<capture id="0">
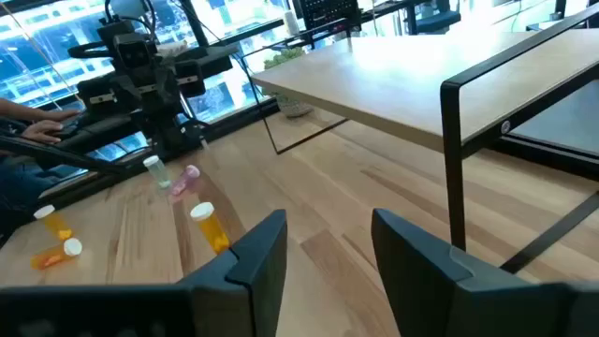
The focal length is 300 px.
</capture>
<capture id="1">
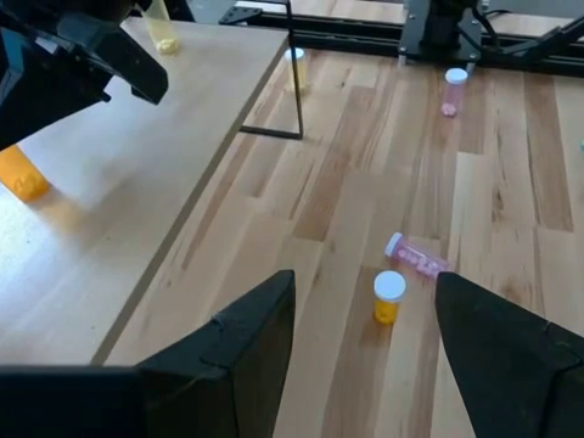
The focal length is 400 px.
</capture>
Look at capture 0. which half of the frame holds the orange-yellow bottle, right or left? left
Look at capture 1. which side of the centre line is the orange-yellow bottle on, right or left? left
